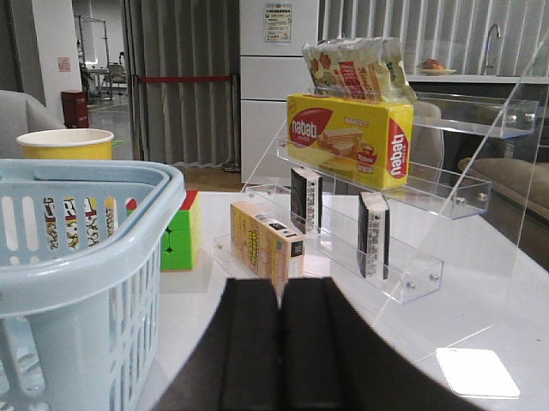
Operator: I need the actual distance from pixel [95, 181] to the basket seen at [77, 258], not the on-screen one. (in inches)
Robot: ~8.1 inches
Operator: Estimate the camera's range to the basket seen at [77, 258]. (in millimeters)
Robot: It's roughly 206 millimeters from the lens.
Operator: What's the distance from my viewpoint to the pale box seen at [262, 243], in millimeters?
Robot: About 527 millimeters from the camera.
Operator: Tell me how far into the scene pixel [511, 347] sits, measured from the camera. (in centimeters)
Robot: Approximately 44.0 centimeters.
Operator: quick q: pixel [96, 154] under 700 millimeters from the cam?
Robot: Yep
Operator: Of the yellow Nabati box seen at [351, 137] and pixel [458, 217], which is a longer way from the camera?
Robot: It would be the yellow Nabati box seen at [351, 137].
